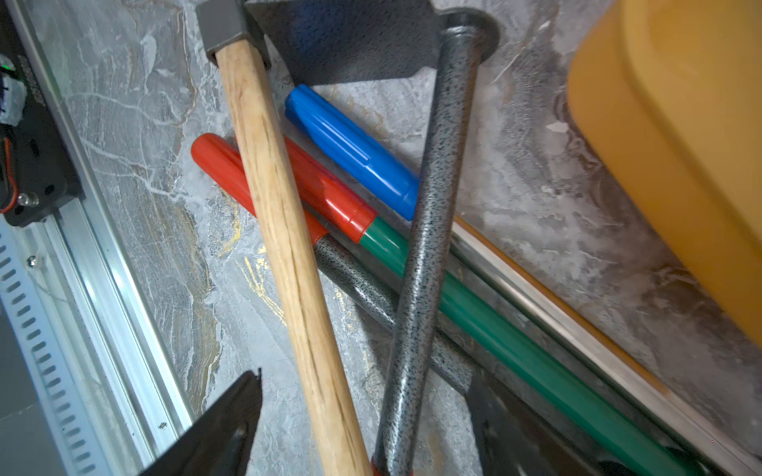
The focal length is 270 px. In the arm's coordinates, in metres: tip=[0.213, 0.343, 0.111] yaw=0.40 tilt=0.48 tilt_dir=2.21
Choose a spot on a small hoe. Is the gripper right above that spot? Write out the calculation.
Small hoe: at (431, 215)
Spot straight below the gripper: (382, 321)
Offset right in the picture ≈ 0.028 m
Offset up in the picture ≈ 0.060 m
Picture right, in the arm's axes = (cos(yaw), sin(yaw)) = (cos(0.40), sin(0.40)) = (0.921, 0.389)
Picture up, in the arm's axes = (-sin(yaw), cos(yaw)) = (-0.389, 0.921)
Move = offset right × picture right + offset up × picture up = 0.028 × (0.921, 0.389) + 0.060 × (-0.389, 0.921) = (0.002, 0.066) m
Goal = tip + move = (0.213, 0.343) + (0.002, 0.066) = (0.215, 0.409) m
Distance to move = √(0.002² + 0.066²) = 0.066 m
Lined up (within 0.02 m)? 0.066 ≥ 0.02, so no
